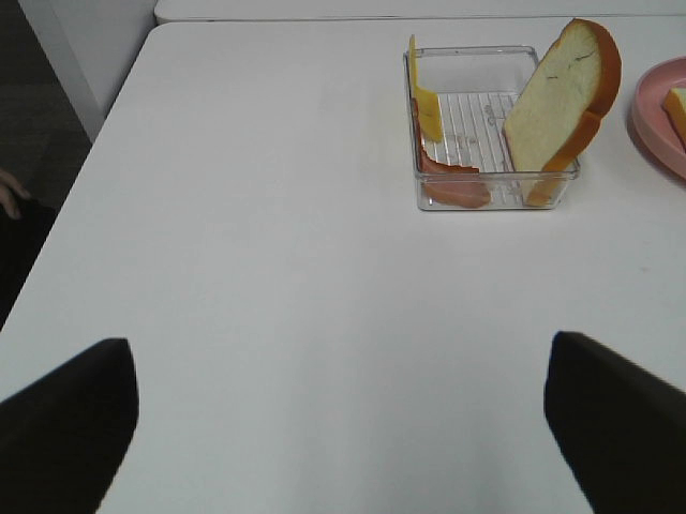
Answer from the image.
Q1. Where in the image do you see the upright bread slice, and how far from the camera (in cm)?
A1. (557,103), 43.7 cm

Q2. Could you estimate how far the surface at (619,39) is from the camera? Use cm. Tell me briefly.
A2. 63.7 cm from the camera.

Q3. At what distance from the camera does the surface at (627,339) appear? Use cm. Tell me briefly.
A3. Depth: 38.7 cm.

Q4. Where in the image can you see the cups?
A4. I can't tell, because I don't see any cups.

